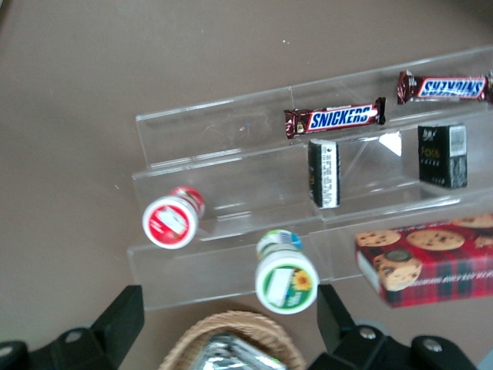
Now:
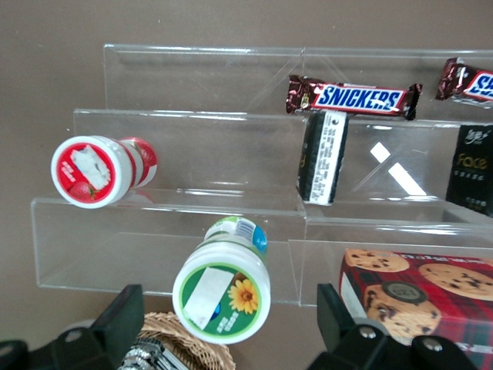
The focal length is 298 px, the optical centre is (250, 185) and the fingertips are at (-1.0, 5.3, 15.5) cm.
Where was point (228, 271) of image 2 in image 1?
[288, 268]
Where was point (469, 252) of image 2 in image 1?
[441, 215]
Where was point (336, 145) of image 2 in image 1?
[333, 165]
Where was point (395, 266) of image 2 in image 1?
[390, 239]
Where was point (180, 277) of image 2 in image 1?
[260, 279]
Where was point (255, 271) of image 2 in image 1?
[305, 264]
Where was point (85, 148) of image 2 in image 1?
[164, 208]
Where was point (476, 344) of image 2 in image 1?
[445, 277]
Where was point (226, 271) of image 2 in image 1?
[287, 269]
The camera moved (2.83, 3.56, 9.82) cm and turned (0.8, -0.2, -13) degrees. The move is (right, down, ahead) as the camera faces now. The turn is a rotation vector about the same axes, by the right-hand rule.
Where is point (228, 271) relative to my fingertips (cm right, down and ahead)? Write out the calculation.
Same point in image 1: (288, 268)
Lens distortion: small
With the camera's turn undone = (288, 268) rotated by (-0.8, 0.2, 13) degrees = (269, 279)
Disparity in x = 269 - 228 = 41 px
Pixels from centre = 269 - 250 = 19 px
Depth = (focal length × move right - pixels from centre × move ahead) / disparity = (298 × 2.83 - 19 × 9.82) / 41 = (843.34 - 186.58) / 41 = 656.76 / 41 = 16.0 cm
Right of the camera = (x - centre x) × depth / focal length = (228 - 250) × 16.0 / 298 = -1.2 cm
Down from the camera = (y - centre y) × depth / focal length = (271 - 185) × 16.0 / 298 = 4.6 cm
Offset = (right, down, depth) - fingertips = (-1.2, 4.6, 16.0) - (-1.0, 5.3, 15.5) = (-0.2, -0.7, 0.5) cm
Between the fingers? maybe
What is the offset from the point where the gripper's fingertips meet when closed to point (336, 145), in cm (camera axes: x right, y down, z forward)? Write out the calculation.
Same point in image 1: (333, 165)
Lens distortion: small
With the camera's turn undone = (333, 165) rotated by (-0.8, 0.2, 13) degrees = (336, 188)
Disparity in y = 188 - 145 = 43 px
Pixels from centre = 188 - 185 = 3 px
Depth = (focal length × move down - pixels from centre × move ahead) / disparity = (298 × 3.56 - 3 × 9.82) / 43 = (1060.88 - 29.46) / 43 = 1031.42 / 43 = 24.0 cm
Right of the camera = (x - centre x) × depth / focal length = (336 - 250) × 24.0 / 298 = 6.9 cm
Down from the camera = (y - centre y) × depth / focal length = (145 - 185) × 24.0 / 298 = -3.2 cm
Offset = (right, down, depth) - fingertips = (6.9, -3.2, 24.0) - (-1.0, 5.3, 15.5) = (7.9, -8.5, 8.5) cm
Between the fingers? no
